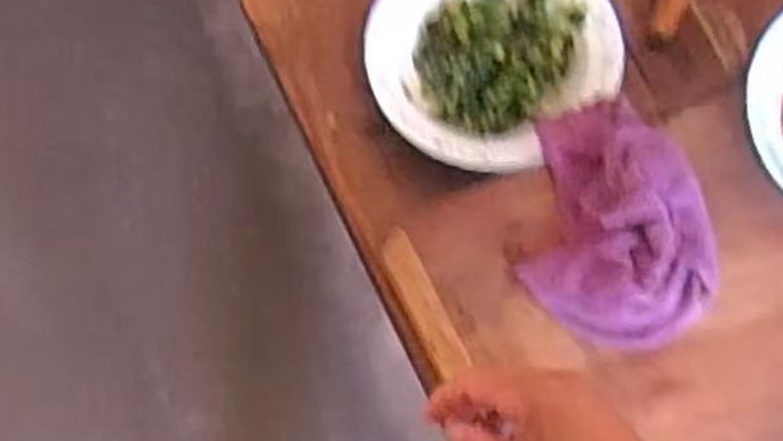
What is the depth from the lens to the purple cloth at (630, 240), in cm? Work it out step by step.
Edge pixels: (620, 99), (620, 349)
True size across the view: about 18.1 cm
Apparent size = 349 - 99 = 250 px
Focal length: about 870 px
Depth = focal length * true size / apparent size = 870 * 18.1 / 250 = 63.0 cm
